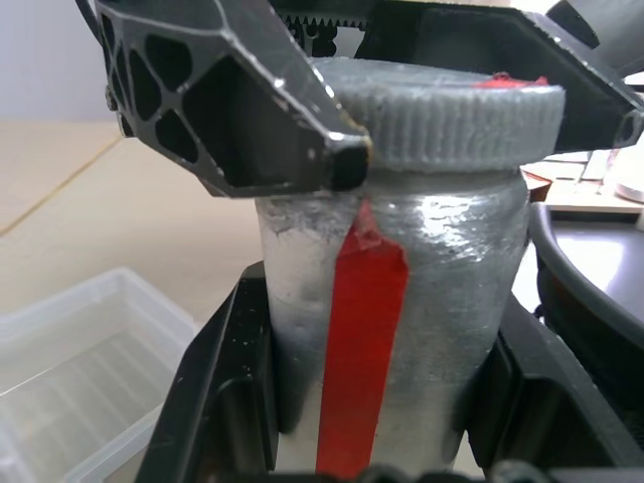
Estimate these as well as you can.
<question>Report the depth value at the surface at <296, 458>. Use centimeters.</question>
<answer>7.4 cm</answer>
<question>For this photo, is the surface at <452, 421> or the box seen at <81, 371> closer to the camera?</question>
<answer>The surface at <452, 421></answer>
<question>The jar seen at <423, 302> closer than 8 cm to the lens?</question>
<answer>Yep</answer>
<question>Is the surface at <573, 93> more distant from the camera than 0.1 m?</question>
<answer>Nope</answer>
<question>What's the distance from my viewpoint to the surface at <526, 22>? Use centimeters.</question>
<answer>6.9 cm</answer>
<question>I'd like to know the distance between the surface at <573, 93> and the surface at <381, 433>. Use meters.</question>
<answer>0.065 m</answer>
